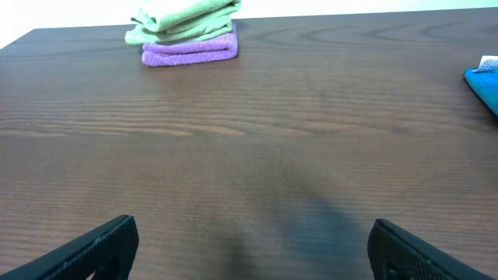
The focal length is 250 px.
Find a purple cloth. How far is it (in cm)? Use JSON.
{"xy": [216, 49], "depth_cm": 40.4}
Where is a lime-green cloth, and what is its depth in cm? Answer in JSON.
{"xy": [216, 26], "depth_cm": 40.8}
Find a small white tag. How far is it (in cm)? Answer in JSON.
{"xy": [486, 64], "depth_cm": 31.6}
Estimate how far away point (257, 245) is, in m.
0.198
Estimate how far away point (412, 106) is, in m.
0.301
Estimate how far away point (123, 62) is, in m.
0.432
